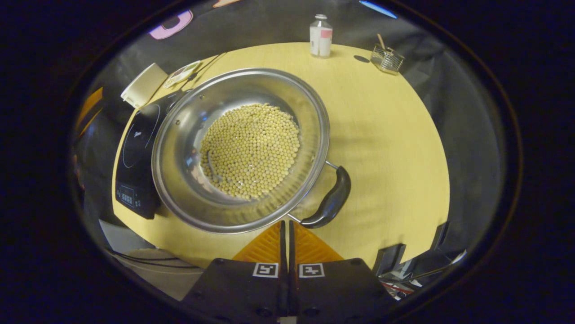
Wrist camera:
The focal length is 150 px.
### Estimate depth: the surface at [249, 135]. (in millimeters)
The depth is 245 mm.

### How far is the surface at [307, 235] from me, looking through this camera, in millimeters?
Depth: 109 mm.

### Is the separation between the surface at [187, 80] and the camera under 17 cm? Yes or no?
No

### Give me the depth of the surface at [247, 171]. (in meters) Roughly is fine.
Around 0.23 m.

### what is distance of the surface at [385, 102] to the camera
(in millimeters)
Looks like 248 mm.

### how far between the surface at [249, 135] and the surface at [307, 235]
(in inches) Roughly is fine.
My estimate is 8 in.

